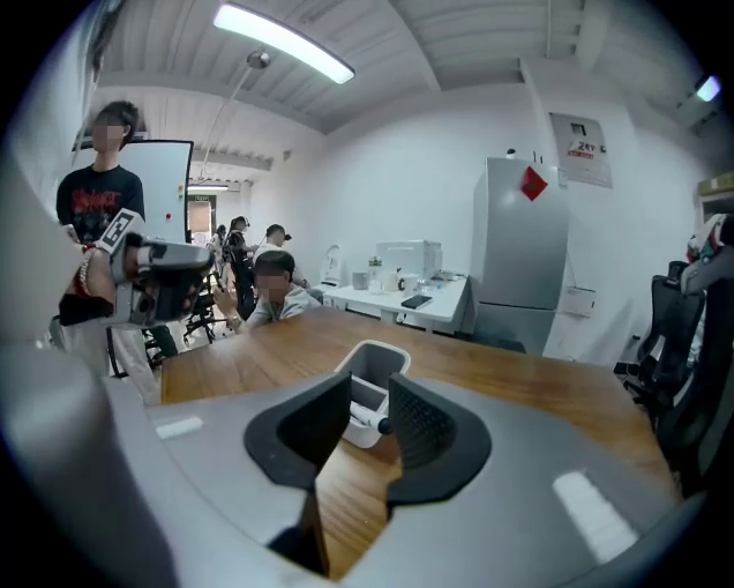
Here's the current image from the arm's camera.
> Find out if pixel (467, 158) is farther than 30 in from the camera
Yes
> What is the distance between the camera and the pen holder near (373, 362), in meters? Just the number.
0.289
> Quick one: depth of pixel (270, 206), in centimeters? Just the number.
319.5
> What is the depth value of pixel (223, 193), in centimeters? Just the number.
354.0
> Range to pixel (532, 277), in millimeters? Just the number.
748
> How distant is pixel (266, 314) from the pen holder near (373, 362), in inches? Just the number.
39.1
